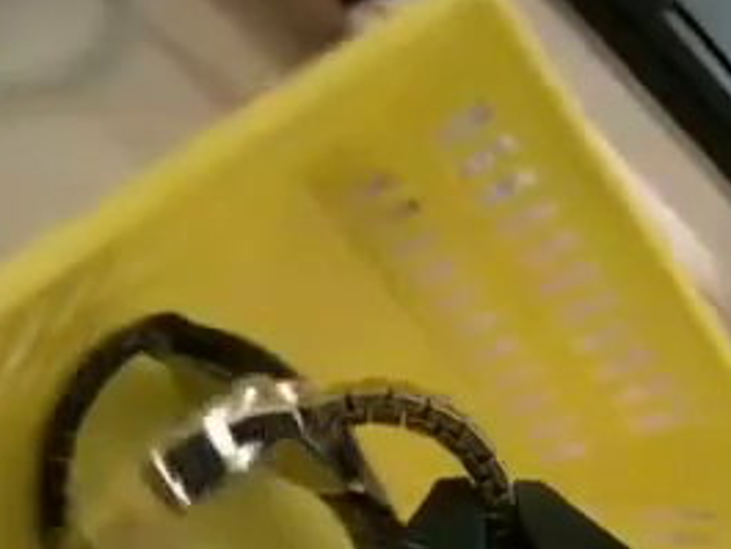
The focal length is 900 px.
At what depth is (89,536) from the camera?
0.484 ft

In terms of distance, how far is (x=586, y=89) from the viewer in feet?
0.881

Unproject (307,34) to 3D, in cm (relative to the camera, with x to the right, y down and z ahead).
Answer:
(-1.3, -5.4, 21.0)

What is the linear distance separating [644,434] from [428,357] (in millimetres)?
49

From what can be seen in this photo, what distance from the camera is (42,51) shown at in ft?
0.550

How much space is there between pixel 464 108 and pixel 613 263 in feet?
0.134

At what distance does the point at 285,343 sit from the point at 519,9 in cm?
13.3

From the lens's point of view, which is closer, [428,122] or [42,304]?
[42,304]

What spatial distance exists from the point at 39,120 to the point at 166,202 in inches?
2.76

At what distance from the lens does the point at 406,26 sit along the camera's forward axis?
0.474 ft

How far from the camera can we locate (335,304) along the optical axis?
189 millimetres

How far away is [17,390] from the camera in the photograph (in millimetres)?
143

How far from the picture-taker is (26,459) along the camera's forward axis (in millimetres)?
145

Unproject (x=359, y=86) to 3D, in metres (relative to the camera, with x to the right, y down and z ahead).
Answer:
(-0.001, -0.029, 0.145)

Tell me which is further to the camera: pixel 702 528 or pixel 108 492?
pixel 702 528

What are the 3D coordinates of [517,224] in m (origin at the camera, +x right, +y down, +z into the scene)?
(0.030, -0.009, 0.176)

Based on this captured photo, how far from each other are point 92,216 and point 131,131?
79 mm

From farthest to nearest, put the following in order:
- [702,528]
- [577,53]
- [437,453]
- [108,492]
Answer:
[577,53]
[437,453]
[702,528]
[108,492]

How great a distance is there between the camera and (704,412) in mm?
177

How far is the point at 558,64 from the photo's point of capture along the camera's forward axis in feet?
0.866

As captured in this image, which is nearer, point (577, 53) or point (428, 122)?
point (428, 122)

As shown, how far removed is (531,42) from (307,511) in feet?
0.313

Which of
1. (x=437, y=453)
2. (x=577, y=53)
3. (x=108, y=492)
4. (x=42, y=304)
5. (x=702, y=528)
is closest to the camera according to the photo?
(x=42, y=304)
